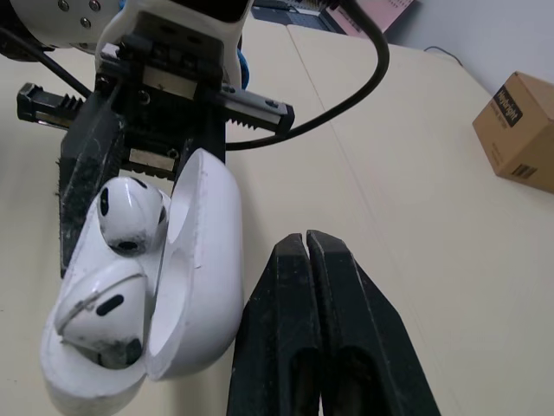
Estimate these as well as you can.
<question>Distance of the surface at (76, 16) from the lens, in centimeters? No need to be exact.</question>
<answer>18 cm.</answer>
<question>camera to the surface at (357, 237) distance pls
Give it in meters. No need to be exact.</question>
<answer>0.33 m.</answer>
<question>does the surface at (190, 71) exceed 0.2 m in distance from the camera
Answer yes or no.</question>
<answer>No.</answer>
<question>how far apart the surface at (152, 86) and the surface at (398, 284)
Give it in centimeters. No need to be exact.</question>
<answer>26 cm.</answer>
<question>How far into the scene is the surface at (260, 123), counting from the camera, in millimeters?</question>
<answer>151 mm.</answer>
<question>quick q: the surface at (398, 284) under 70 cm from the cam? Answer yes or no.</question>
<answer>Yes.</answer>
